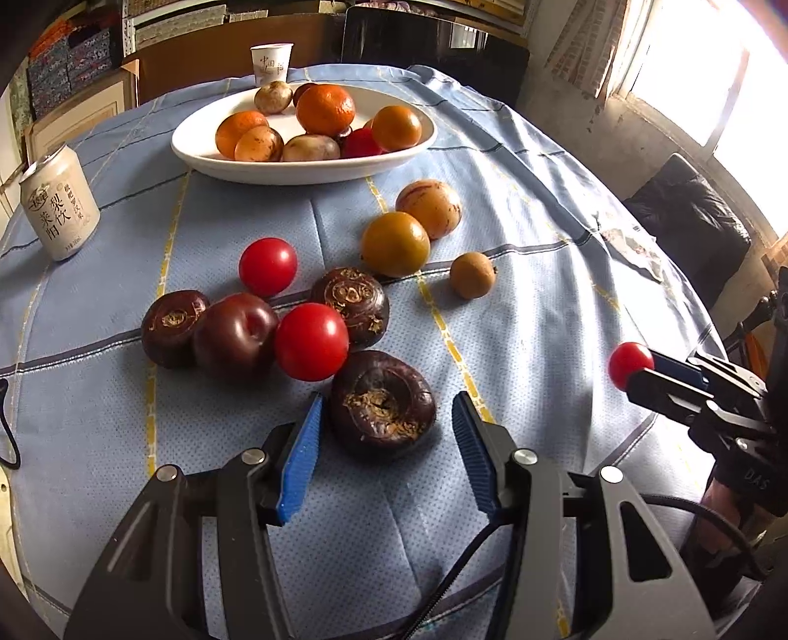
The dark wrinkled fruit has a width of 4.1 centimetres.
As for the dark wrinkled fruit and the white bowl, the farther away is the white bowl.
